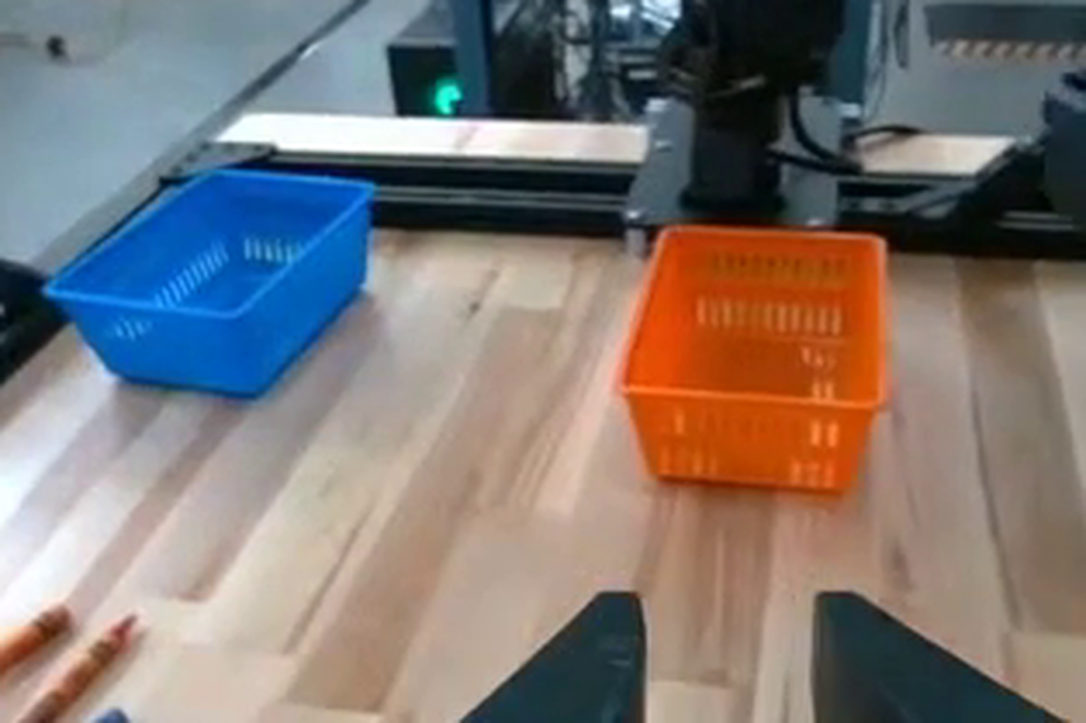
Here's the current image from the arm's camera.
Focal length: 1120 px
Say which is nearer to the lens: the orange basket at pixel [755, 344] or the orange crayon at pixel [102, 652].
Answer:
The orange crayon, it seems.
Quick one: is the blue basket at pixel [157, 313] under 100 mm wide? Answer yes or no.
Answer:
No
